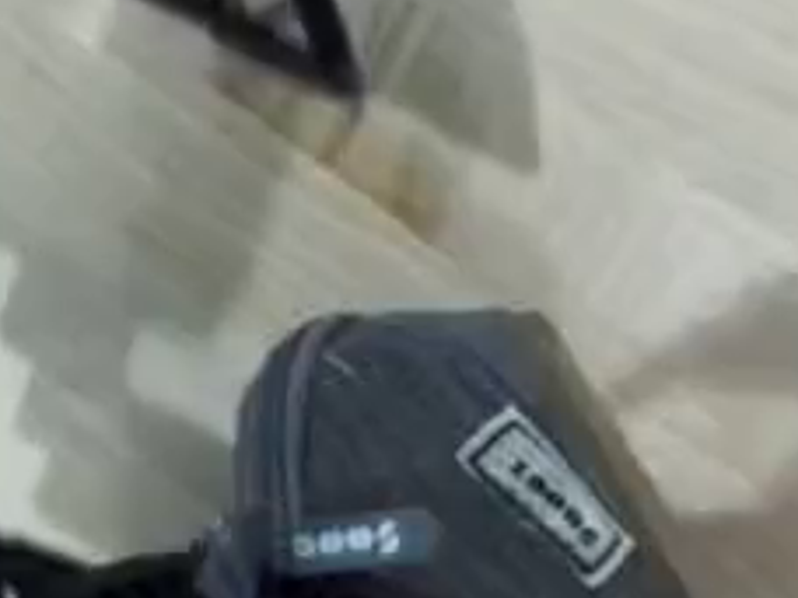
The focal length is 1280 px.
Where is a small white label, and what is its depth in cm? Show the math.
Position in the image: (509, 452)
Edge pixels: (482, 427), (620, 565)
Apparent size = sqrt((620 - 482)^2 + (565 - 427)^2) = 195 px
True size: about 3.6 cm
Depth = focal length * true size / apparent size = 1280 * 3.6 / 195 = 23.6 cm
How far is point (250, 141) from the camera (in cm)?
33.6
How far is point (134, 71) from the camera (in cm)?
34.9
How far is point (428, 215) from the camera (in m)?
0.32
